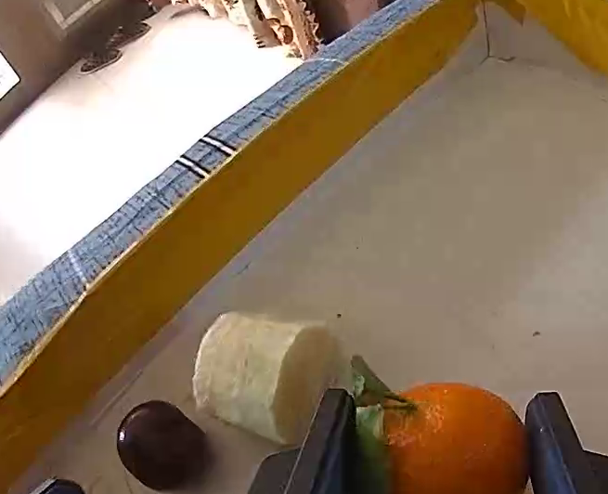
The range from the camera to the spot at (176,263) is 20 cm.
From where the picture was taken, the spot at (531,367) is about 15 cm away.
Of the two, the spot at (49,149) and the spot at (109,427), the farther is the spot at (49,149).
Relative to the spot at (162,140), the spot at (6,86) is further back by 79 cm.
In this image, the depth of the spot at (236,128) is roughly 27 cm.
